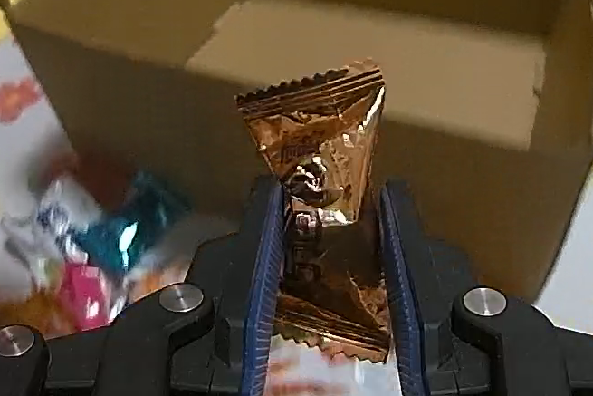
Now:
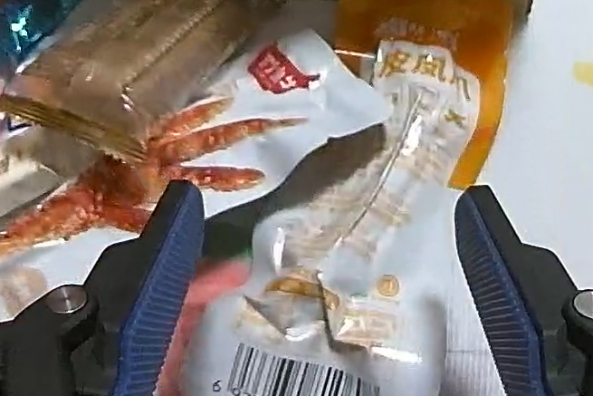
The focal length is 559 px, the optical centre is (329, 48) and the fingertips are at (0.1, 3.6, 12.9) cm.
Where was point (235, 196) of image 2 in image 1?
out of view
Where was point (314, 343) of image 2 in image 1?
out of view
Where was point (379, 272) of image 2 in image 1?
out of view
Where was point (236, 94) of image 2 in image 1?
[302, 357]
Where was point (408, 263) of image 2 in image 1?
out of view
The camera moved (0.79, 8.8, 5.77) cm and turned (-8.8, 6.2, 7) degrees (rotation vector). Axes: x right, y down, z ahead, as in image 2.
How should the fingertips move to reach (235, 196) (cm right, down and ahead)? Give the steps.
Match in image 1: out of view, so can't triangulate
Depth by eye ~ 15.4 cm
Right of the camera ~ -2.7 cm
Down from the camera ~ 4.2 cm
From the fingertips = (right, down, depth) - fingertips = (-2.7, 4.2, 15.4) - (0.1, 3.6, 12.9) = (-2.8, 0.6, 2.5) cm
Between the fingers? no
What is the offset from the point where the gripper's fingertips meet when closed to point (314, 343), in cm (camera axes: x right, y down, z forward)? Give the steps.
Match in image 1: out of view, so can't triangulate
Depth by eye ~ 12.6 cm
Right of the camera ~ -0.4 cm
Down from the camera ~ 7.4 cm
From the fingertips = (right, down, depth) - fingertips = (-0.4, 7.4, 12.6) - (0.1, 3.6, 12.9) = (-0.5, 3.8, -0.3) cm
Between the fingers? no
